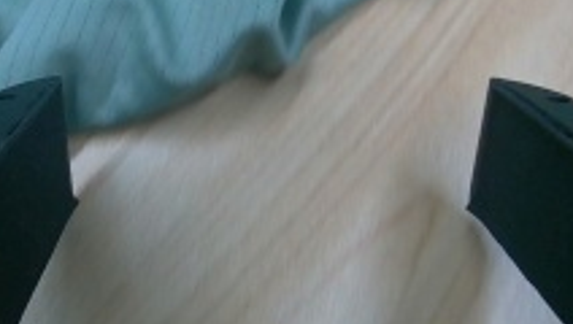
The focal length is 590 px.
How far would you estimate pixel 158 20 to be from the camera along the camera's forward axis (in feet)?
0.34

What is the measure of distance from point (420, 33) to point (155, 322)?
0.257 feet

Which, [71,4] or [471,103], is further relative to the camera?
[471,103]

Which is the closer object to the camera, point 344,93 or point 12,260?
point 12,260

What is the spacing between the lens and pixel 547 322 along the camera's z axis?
0.11 meters

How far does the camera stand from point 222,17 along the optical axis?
0.10m

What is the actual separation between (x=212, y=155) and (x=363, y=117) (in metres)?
0.03

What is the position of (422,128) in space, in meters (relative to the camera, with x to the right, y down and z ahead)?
(0.026, -0.007, 0.118)

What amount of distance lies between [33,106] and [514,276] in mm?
85

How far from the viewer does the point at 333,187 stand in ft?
0.36

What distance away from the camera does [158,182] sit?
0.353 ft

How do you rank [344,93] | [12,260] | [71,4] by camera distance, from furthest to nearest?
1. [344,93]
2. [71,4]
3. [12,260]

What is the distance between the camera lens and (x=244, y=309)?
101mm

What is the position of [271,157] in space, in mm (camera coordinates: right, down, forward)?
(-3, -1, 112)

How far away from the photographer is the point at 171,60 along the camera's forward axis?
0.10 metres

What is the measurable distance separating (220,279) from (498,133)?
51mm

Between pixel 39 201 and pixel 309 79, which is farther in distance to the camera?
pixel 309 79

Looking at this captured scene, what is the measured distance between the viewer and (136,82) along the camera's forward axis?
104mm

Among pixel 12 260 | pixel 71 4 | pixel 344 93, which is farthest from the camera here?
pixel 344 93

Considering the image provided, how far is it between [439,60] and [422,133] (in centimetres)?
1.7

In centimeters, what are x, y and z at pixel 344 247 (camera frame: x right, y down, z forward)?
(1.0, 1.5, 10.7)

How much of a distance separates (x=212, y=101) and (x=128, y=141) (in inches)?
0.72

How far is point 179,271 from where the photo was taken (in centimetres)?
10.3
